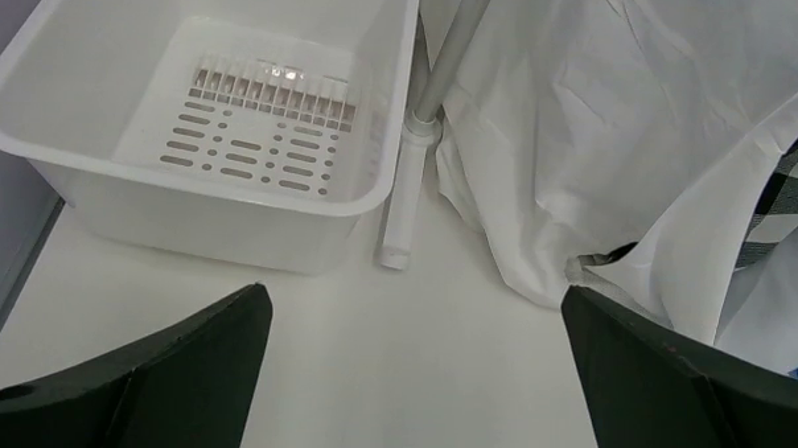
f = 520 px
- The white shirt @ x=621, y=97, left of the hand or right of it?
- Right.
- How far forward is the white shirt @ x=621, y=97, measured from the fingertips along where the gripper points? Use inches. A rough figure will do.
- 11 inches.
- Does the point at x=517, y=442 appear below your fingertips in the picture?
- Yes.
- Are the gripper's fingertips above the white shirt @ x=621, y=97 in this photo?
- No.
